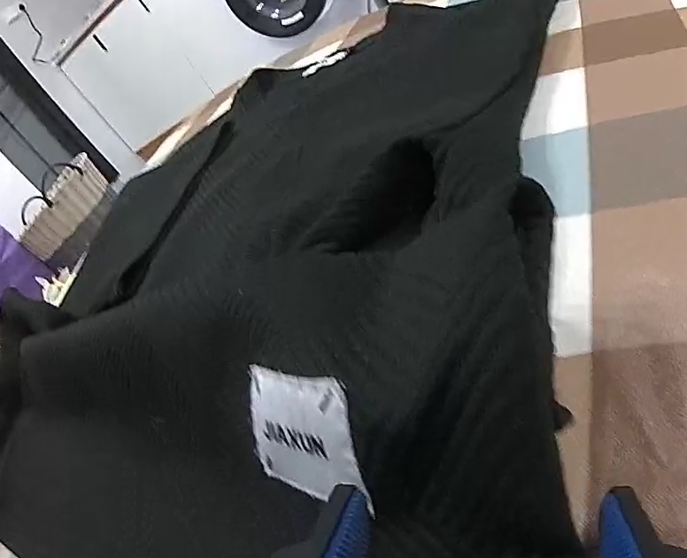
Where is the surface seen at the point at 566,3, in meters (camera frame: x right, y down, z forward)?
(0.157, -0.225, 0.361)

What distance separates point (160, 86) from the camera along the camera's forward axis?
117.74 inches

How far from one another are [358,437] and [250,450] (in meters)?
0.06

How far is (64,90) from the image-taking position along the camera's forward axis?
3057 mm

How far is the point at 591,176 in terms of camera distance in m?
0.21

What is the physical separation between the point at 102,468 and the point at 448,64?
0.33 m

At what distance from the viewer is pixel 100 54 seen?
9.419 ft

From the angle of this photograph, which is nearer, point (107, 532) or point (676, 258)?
point (676, 258)

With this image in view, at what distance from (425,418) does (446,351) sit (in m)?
0.02

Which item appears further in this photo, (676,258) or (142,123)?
(142,123)

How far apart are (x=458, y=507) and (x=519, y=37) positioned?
0.30 m

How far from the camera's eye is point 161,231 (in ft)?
1.50

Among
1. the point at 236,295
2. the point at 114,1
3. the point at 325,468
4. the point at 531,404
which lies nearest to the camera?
the point at 531,404

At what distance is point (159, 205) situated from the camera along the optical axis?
499mm

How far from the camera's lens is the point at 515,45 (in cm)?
31.9

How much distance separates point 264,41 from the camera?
2568 millimetres

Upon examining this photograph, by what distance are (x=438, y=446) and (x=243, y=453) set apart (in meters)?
0.09

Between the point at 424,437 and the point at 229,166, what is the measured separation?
355mm

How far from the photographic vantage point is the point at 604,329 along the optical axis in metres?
0.16

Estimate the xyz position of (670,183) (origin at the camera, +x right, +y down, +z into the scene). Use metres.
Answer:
(0.126, -0.042, 0.185)

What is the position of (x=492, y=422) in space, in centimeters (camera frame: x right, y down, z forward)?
(3.9, 3.8, 13.6)

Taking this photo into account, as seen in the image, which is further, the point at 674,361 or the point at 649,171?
the point at 649,171

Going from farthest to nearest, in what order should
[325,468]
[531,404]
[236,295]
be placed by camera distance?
[236,295]
[325,468]
[531,404]
